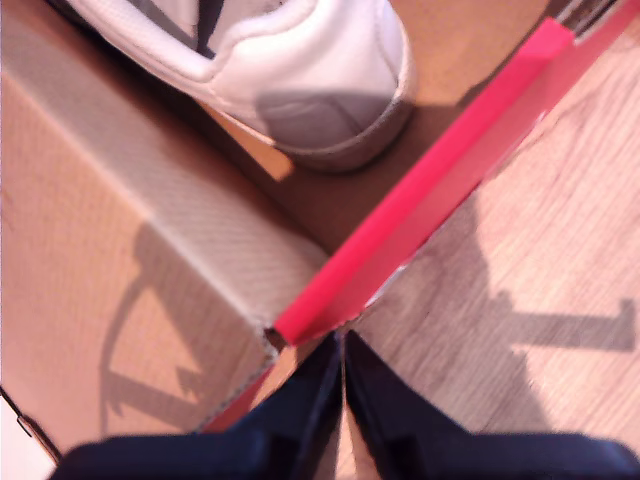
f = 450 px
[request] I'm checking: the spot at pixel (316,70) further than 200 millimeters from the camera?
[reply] no
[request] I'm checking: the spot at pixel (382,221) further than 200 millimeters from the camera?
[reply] no
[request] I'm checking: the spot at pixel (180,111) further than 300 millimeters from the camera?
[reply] no
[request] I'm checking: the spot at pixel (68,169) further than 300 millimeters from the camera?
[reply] no
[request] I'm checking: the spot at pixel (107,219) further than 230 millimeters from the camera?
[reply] no
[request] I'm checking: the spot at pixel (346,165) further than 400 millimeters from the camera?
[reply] no
